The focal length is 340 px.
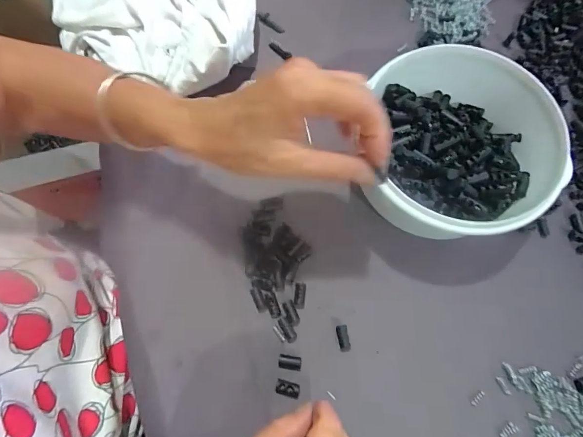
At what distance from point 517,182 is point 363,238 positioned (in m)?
0.137

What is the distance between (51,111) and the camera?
244 millimetres

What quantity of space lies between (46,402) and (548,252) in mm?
418

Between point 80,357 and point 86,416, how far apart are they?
0.045 meters

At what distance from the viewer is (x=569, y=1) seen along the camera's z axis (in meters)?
0.363

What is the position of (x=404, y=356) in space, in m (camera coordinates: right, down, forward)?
(0.097, 0.118, 0.288)

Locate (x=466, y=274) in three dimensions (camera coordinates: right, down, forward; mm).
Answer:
(156, 50, 298)

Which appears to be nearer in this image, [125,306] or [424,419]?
[424,419]

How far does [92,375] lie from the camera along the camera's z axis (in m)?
0.284

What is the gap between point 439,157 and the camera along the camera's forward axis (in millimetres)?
294

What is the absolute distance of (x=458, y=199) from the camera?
0.271 meters

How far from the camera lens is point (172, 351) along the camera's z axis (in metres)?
0.290

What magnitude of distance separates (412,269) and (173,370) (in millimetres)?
223

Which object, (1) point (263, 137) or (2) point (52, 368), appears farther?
(2) point (52, 368)

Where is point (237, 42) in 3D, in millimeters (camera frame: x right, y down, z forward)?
(-50, -163, 313)

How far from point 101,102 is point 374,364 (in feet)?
0.962

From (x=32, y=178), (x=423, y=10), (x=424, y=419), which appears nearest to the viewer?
(x=424, y=419)

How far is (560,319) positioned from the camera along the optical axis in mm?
286

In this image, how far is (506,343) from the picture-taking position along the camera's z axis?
11.05 inches

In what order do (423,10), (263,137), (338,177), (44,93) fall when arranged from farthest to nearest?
(423,10)
(44,93)
(338,177)
(263,137)

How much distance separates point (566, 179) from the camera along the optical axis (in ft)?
0.806

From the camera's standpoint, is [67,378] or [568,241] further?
[568,241]
